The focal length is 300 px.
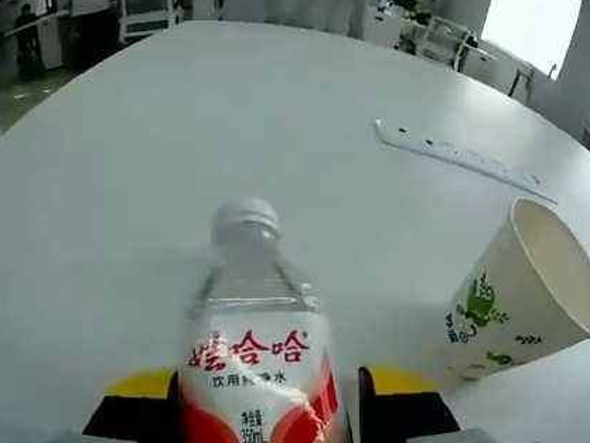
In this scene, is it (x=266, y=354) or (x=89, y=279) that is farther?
(x=89, y=279)

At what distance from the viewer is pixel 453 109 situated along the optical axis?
0.424 metres

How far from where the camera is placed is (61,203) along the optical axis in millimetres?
172

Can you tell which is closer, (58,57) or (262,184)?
(262,184)

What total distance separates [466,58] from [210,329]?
3.445 metres

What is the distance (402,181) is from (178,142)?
0.193m

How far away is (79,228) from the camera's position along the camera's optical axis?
0.525ft

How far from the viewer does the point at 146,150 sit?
22.3 cm

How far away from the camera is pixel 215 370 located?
0.237 feet

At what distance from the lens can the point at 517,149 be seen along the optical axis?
0.385 metres

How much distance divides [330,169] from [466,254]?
0.412 ft

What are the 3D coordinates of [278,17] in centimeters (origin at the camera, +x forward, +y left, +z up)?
(75.2, 3.8, 61.6)

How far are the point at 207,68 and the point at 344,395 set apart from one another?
419 mm

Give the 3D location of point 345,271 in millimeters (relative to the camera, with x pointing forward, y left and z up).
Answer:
(170, -30, -28)

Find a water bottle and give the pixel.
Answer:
[261,391]

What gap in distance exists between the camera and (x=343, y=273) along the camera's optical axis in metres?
0.169

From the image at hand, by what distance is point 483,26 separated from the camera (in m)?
2.904

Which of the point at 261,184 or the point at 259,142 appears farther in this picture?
the point at 259,142
